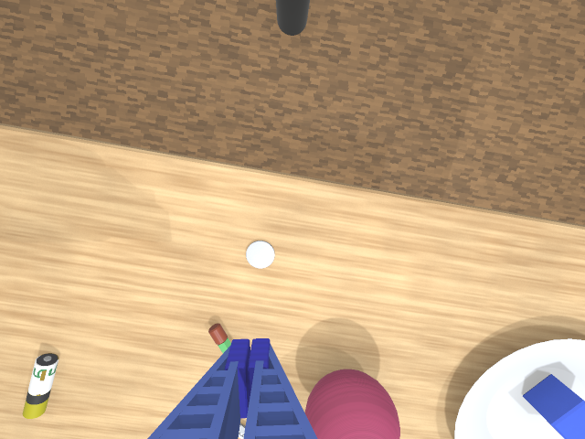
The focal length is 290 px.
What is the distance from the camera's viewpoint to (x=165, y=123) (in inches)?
36.72

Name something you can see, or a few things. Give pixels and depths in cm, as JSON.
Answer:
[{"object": "battery", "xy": [40, 385], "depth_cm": 22.2}, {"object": "plate", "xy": [508, 385], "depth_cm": 24.2}, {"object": "ball", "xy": [352, 408], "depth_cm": 18.8}, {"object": "coin", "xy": [260, 254], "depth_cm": 21.6}, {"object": "block", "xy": [558, 407], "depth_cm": 22.0}]

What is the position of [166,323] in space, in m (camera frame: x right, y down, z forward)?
(-0.098, 0.081, 0.229)

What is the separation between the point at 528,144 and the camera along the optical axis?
969mm

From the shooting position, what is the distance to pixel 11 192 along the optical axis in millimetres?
205

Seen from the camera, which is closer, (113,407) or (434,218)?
(434,218)

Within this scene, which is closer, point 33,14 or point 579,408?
point 579,408

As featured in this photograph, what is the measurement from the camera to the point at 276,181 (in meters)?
0.208

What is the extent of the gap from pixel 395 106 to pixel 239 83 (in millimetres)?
496

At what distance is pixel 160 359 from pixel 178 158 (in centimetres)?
16.0

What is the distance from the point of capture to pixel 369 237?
218mm

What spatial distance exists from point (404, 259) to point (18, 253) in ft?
0.936

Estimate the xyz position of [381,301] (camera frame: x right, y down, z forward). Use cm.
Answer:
(6.9, 6.4, 22.8)

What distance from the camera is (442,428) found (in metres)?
0.254

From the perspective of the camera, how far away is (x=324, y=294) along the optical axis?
0.226 meters

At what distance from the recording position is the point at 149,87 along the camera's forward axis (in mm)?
910

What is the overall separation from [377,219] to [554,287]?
0.152 meters

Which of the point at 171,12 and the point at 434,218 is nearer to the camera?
the point at 434,218
